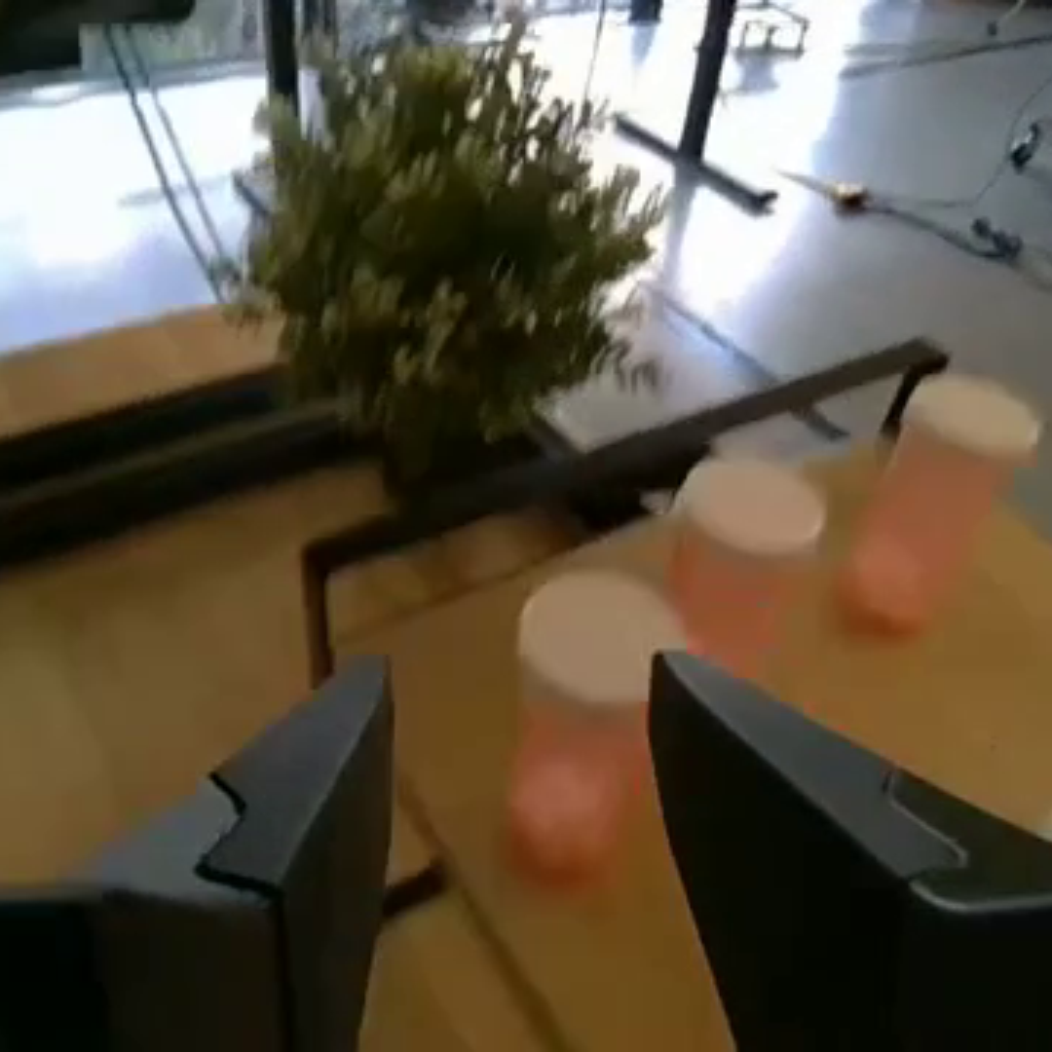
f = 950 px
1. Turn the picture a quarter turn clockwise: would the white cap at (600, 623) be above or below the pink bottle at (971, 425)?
Above.
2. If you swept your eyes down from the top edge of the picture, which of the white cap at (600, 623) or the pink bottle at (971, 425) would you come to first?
The pink bottle.
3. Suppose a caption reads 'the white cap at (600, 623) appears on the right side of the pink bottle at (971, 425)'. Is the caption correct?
No.
